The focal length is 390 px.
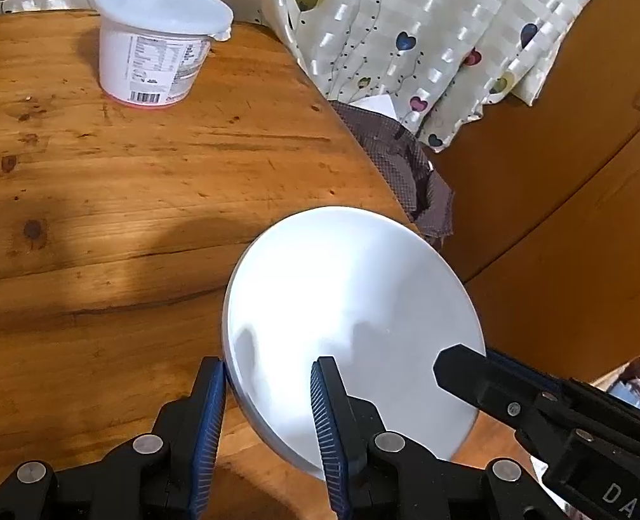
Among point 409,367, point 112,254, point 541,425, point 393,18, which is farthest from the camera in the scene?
point 393,18

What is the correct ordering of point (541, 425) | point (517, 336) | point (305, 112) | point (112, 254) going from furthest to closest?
point (517, 336) → point (305, 112) → point (112, 254) → point (541, 425)

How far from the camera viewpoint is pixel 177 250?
9.26 inches

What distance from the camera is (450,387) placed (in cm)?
14.2

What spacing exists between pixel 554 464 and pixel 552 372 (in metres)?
0.950

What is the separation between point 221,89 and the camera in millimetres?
359

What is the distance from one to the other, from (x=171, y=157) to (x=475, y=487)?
284 millimetres

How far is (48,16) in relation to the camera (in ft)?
1.024

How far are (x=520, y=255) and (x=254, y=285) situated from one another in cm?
90.8

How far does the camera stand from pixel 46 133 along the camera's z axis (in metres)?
0.230

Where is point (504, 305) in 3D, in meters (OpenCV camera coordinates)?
(0.487, 0.113, 0.938)

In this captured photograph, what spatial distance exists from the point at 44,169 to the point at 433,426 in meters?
0.281

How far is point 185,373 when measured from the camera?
0.643 feet

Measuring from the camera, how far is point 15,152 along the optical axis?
0.684ft

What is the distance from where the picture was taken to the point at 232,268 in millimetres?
248

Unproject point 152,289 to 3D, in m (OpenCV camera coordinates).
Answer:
(-0.098, 0.017, 0.212)

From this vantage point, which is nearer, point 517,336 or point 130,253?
point 130,253

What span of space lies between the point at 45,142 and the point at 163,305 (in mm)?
160

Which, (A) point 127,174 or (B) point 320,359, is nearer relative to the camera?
(B) point 320,359

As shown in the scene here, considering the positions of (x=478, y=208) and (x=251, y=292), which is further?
(x=478, y=208)

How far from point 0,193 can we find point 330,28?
1.836 feet

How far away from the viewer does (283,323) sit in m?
0.150

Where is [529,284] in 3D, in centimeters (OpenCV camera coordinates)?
(52.7, 5.6, 87.6)
